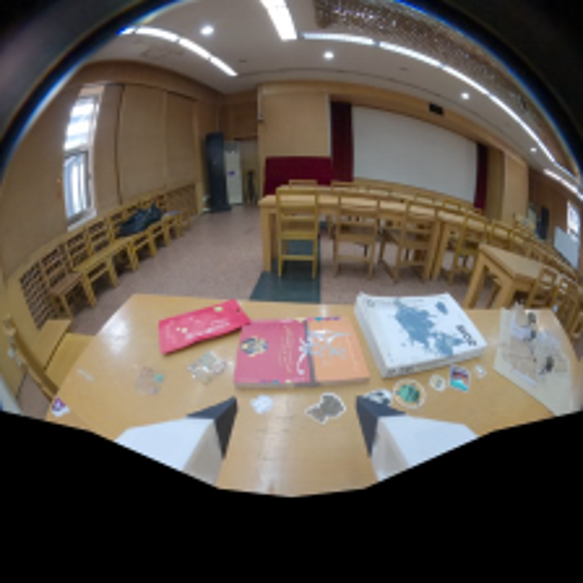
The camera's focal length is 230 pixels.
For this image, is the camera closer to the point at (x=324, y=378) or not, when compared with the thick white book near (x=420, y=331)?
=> Yes.
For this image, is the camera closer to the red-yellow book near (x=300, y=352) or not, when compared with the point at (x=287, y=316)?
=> Yes.
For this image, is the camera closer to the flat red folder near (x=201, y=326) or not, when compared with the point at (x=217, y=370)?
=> No.
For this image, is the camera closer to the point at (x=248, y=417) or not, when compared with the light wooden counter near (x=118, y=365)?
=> Yes.
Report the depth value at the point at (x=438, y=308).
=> The distance between the lens and the point at (x=438, y=308) is 495mm.
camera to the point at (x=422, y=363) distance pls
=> The camera is separated from the point at (x=422, y=363) by 361mm.
